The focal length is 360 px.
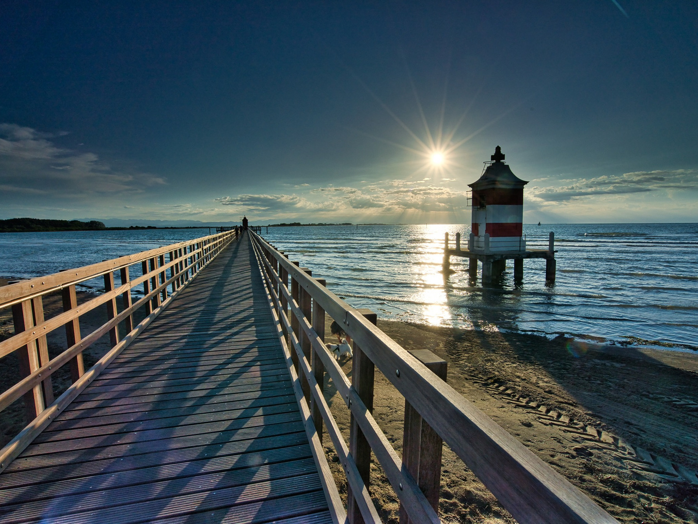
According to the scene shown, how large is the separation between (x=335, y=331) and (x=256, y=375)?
157 inches

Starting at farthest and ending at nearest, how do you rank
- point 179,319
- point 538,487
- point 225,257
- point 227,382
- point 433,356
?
point 225,257
point 179,319
point 227,382
point 433,356
point 538,487

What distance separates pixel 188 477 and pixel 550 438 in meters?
4.83

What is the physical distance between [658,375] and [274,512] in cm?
882

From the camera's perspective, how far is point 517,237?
20.2 metres

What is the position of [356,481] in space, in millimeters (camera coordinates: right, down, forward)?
(39, 1085, 1798)

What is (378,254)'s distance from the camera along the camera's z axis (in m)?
39.0

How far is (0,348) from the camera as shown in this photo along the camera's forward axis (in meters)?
2.37

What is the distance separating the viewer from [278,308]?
5769 millimetres

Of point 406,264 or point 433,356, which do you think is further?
point 406,264

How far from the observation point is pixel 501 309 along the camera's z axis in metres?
14.2

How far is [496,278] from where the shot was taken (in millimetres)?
20370

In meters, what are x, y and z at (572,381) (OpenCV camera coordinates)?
(4.41, 2.36, 7.19)

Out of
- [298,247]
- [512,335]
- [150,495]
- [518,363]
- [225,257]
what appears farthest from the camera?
[298,247]

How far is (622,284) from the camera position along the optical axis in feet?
63.5

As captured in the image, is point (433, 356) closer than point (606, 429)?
Yes

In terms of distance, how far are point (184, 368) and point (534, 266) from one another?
98.9 ft

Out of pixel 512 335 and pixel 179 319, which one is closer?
pixel 179 319

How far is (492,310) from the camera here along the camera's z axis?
1397 centimetres

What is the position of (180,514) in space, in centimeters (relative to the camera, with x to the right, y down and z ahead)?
(-101, 152, 218)

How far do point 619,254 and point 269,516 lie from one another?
43.6m

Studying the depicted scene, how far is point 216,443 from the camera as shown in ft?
9.35

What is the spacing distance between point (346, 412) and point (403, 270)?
809 inches
